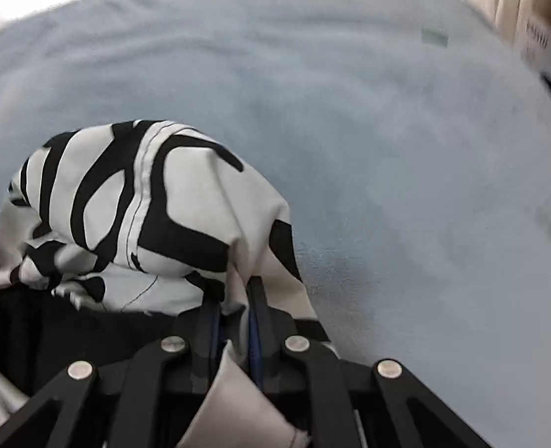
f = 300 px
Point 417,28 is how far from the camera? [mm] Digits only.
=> 372
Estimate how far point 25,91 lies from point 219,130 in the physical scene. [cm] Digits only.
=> 38
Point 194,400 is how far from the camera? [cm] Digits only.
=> 6
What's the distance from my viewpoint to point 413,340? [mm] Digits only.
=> 188
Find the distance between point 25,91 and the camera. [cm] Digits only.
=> 33
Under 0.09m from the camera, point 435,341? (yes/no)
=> No.
